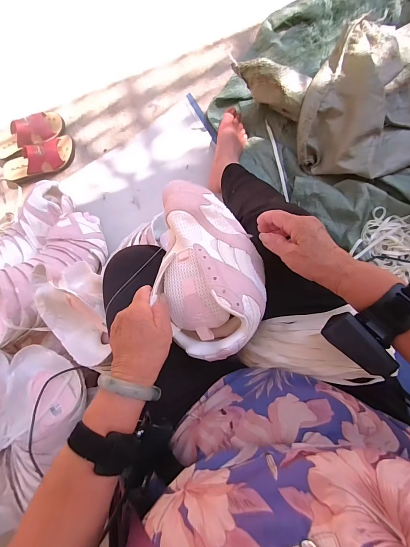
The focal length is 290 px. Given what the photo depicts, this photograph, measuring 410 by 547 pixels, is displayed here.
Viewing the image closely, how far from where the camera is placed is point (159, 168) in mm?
807

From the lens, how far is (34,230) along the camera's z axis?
72.3 centimetres

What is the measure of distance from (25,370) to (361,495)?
0.669 m

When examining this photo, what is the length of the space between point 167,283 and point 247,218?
0.599 feet

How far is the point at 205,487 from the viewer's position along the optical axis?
0.222 meters

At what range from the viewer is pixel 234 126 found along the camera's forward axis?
73.1 centimetres

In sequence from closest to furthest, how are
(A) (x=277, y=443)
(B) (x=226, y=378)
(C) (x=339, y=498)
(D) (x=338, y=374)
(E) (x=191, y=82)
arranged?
(C) (x=339, y=498) < (A) (x=277, y=443) < (D) (x=338, y=374) < (B) (x=226, y=378) < (E) (x=191, y=82)

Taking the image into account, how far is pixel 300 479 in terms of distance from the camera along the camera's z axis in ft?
0.677

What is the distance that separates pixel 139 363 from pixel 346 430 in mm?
214

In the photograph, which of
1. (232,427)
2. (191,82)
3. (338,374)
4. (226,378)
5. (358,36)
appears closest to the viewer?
(232,427)

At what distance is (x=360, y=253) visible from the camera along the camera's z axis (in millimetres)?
688

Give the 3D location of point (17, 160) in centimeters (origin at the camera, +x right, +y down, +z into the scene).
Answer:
(-55.1, -33.3, 84.5)

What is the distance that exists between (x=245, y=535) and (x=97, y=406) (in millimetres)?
165

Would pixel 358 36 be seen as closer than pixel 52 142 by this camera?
Yes

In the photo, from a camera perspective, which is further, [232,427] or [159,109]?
[159,109]

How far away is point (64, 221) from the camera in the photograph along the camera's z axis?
702 mm

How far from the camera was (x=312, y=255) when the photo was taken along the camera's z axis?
1.018 ft

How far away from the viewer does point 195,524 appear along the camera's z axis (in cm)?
19.8

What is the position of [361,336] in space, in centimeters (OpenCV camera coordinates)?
(15.5, 6.2, 28.4)

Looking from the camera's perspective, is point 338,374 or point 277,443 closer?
point 277,443

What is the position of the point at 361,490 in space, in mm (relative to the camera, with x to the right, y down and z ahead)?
(103, 143, 189)

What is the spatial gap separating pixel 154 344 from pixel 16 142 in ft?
2.871

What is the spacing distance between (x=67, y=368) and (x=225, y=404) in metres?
0.443
